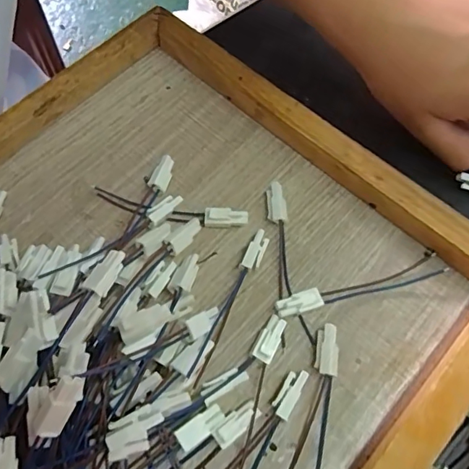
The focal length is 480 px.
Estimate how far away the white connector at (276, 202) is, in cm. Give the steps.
Endpoints: (274, 180), (277, 223)
Real span ≈ 2.6 cm
Apparent span = √((277 − 274)² + (223 − 180)²) = 43 px
Depth = focal length × real span ÷ apparent span = 480 × 2.6 ÷ 43 = 29.0 cm
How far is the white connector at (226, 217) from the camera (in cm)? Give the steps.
Endpoints: (203, 217), (248, 217)
Real span ≈ 2.7 cm
Apparent span = 248 − 203 = 45 px
Depth = focal length × real span ÷ apparent span = 480 × 2.7 ÷ 45 = 28.8 cm
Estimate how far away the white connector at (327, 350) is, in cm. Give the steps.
Endpoints: (328, 323), (325, 376)
Real span ≈ 2.8 cm
Apparent span = √((328 − 325)² + (376 − 323)²) = 53 px
Depth = focal length × real span ÷ apparent span = 480 × 2.8 ÷ 53 = 25.4 cm
